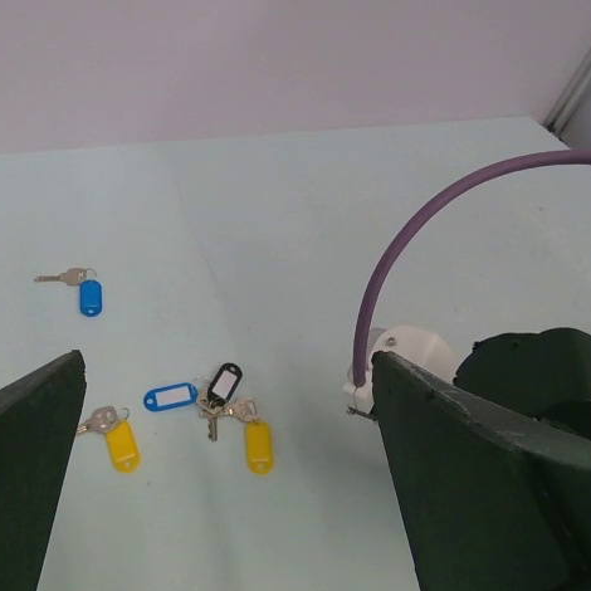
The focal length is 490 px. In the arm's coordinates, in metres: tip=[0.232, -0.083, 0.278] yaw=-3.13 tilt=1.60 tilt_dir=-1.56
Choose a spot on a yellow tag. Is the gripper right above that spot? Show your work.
Yellow tag: at (257, 433)
Where the gripper would land: (196, 576)
Gap right in the picture ≈ 0.047 m
Gap up in the picture ≈ 0.110 m
Picture right, in the arm's axes = (cos(yaw), sin(yaw)) = (cos(-3.13), sin(-3.13)) = (-1.000, -0.012)
Picture up, in the arm's axes = (-sin(yaw), cos(yaw)) = (0.012, -1.000)
Move = gap right × picture right + gap up × picture up = 0.047 × (-1.000, -0.012) + 0.110 × (0.012, -1.000) = (-0.046, -0.111) m
Goal = tip + move = (0.232, -0.083) + (-0.046, -0.111) = (0.186, -0.194) m
Length of the move = √((-0.046)² + (-0.111)²) = 0.120 m
Lined up (within 0.02 m)? 0.120 ≥ 0.02, so no
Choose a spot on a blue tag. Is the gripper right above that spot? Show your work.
Blue tag: at (181, 395)
Where the gripper would land: (196, 576)
Gap right in the picture ≈ -0.019 m
Gap up in the picture ≈ 0.145 m
Picture right, in the arm's axes = (cos(yaw), sin(yaw)) = (cos(-3.13), sin(-3.13)) = (-1.000, -0.012)
Picture up, in the arm's axes = (-sin(yaw), cos(yaw)) = (0.012, -1.000)
Move = gap right × picture right + gap up × picture up = -0.019 × (-1.000, -0.012) + 0.145 × (0.012, -1.000) = (0.021, -0.145) m
Goal = tip + move = (0.232, -0.083) + (0.021, -0.145) = (0.253, -0.228) m
Length of the move = √(0.021² + (-0.145)²) = 0.147 m
Lined up (within 0.02 m)? 0.147 ≥ 0.02, so no
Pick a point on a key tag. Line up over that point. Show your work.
Key tag: at (89, 288)
Where the gripper would land: (196, 576)
Gap right in the picture ≈ -0.121 m
Gap up in the picture ≈ 0.263 m
Picture right, in the arm's axes = (cos(yaw), sin(yaw)) = (cos(-3.13), sin(-3.13)) = (-1.000, -0.012)
Picture up, in the arm's axes = (-sin(yaw), cos(yaw)) = (0.012, -1.000)
Move = gap right × picture right + gap up × picture up = -0.121 × (-1.000, -0.012) + 0.263 × (0.012, -1.000) = (0.124, -0.262) m
Goal = tip + move = (0.232, -0.083) + (0.124, -0.262) = (0.356, -0.345) m
Length of the move = √(0.124² + (-0.262)²) = 0.290 m
Lined up before the move (within 0.02 m)? 0.290 ≥ 0.02, so no
